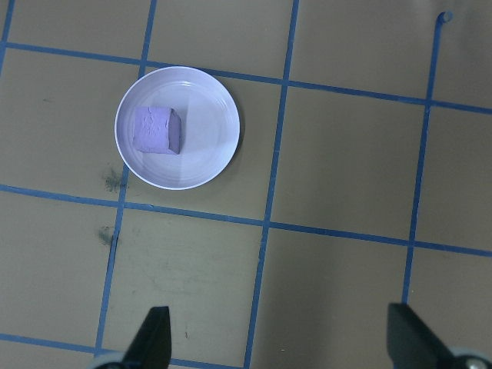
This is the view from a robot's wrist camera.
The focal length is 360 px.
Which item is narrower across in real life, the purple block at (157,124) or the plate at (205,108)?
the purple block

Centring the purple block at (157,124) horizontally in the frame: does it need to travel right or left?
right

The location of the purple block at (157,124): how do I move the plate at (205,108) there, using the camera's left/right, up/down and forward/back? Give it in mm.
left 63 mm, down 38 mm, back 63 mm

